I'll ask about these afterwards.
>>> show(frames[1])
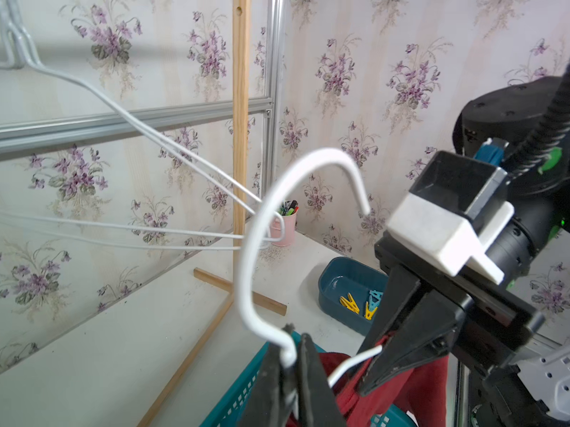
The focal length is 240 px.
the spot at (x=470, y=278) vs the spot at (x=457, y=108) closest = The spot at (x=470, y=278).
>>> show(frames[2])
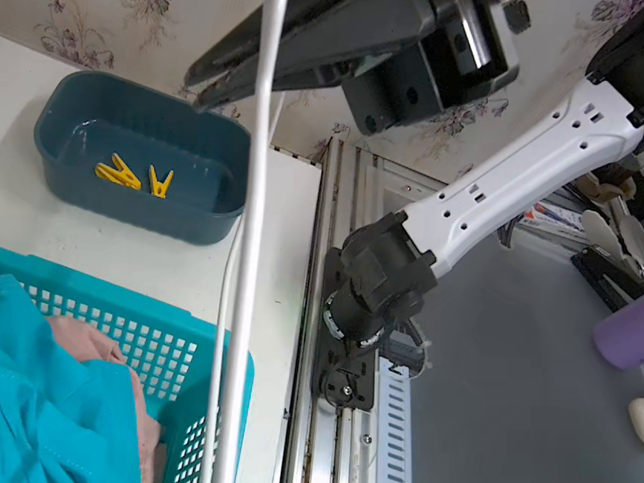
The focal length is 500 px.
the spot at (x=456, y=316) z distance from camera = 69 cm.
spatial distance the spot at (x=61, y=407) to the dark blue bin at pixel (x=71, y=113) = 40 cm.
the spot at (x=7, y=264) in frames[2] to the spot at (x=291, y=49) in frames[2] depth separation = 18 cm.
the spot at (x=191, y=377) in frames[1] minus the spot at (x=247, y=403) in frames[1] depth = 40 cm.
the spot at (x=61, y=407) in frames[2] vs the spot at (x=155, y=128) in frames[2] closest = The spot at (x=61, y=407) in frames[2].
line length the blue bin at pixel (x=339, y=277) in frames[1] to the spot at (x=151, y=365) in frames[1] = 48 cm.
